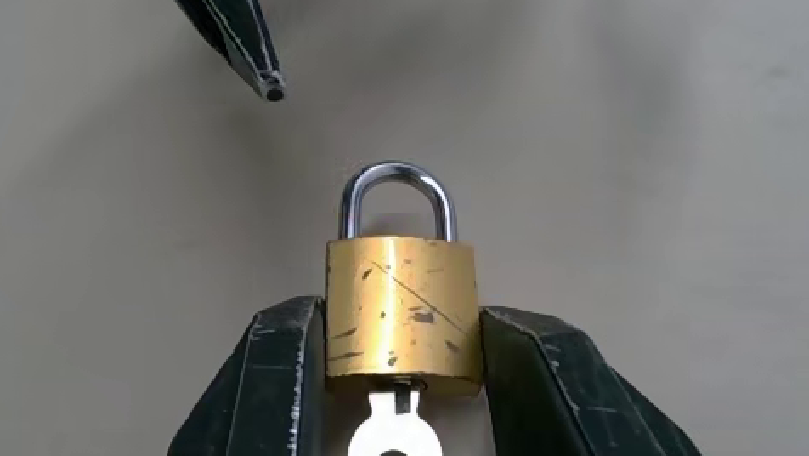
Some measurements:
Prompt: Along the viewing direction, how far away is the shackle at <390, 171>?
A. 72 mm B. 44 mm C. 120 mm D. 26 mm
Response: C

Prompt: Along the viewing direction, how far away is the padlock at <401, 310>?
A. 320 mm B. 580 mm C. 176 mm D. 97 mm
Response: D

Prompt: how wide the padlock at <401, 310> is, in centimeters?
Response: 2.3 cm

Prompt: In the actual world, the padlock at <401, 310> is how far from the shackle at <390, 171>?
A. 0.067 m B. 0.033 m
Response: B

